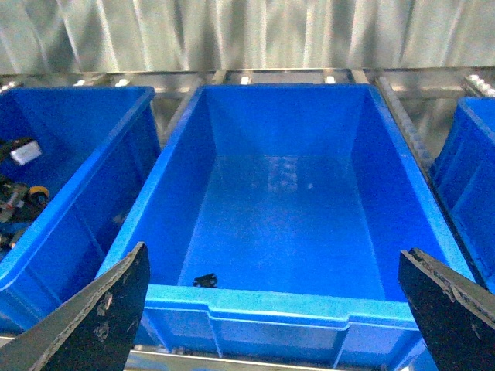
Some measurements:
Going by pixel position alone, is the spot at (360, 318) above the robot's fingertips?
No.

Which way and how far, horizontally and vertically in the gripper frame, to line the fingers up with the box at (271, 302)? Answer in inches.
Right by 0.5 inches, then down by 5.9 inches.

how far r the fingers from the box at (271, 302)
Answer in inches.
Around 7.2 inches.

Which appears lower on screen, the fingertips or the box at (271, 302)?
The box at (271, 302).

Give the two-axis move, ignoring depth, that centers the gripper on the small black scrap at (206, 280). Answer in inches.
Left by 2.9 inches, then down by 11.5 inches.

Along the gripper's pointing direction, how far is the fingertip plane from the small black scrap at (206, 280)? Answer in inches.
Around 10.5 inches.

